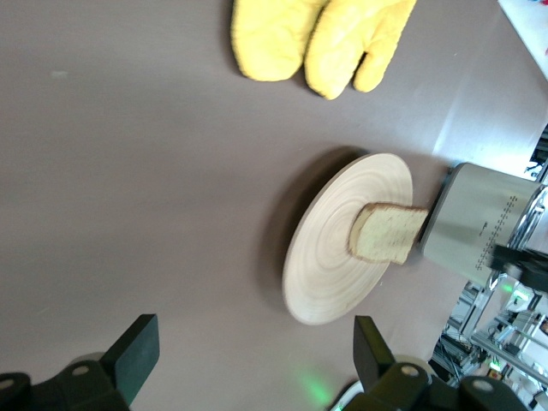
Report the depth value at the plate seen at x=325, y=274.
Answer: The plate seen at x=325, y=274 has a depth from the camera of 55.1 centimeters.
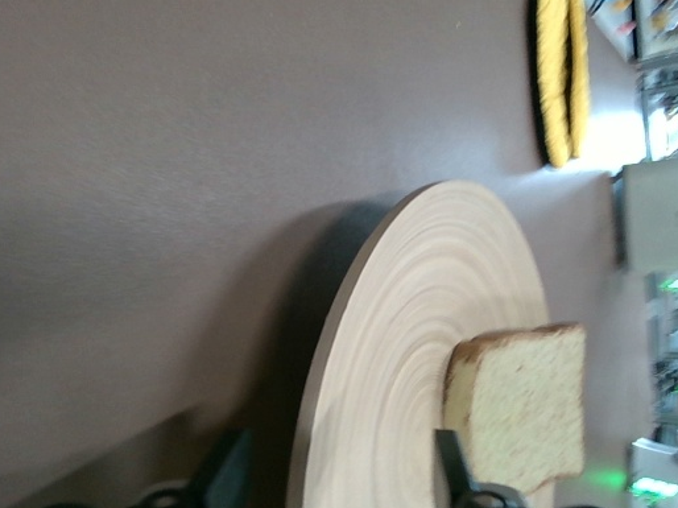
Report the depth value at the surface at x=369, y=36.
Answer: The surface at x=369, y=36 has a depth from the camera of 29.0 centimeters.
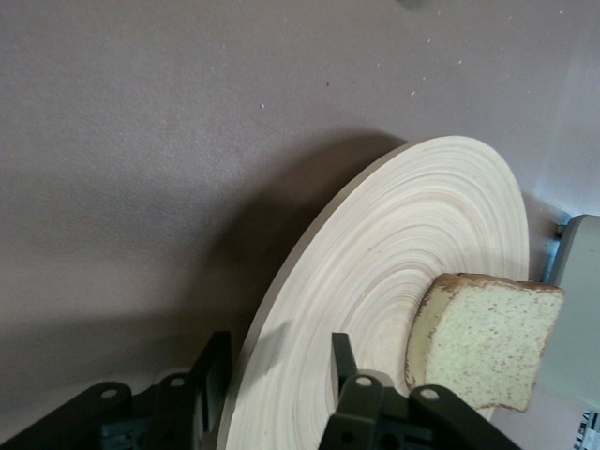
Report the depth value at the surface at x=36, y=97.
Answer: The surface at x=36, y=97 has a depth from the camera of 11.4 centimeters.
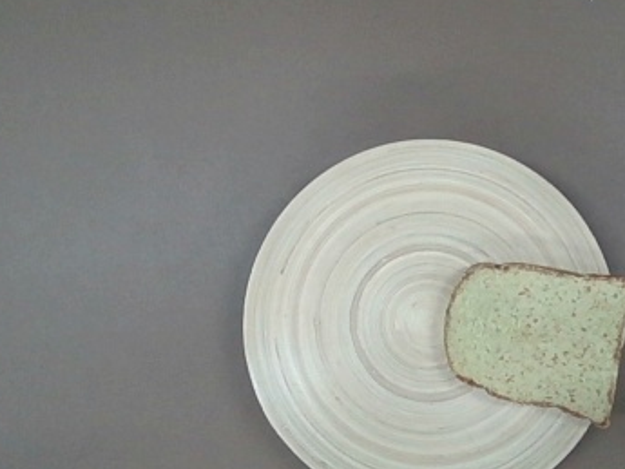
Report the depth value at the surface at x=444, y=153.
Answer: The surface at x=444, y=153 has a depth from the camera of 56.0 centimeters.
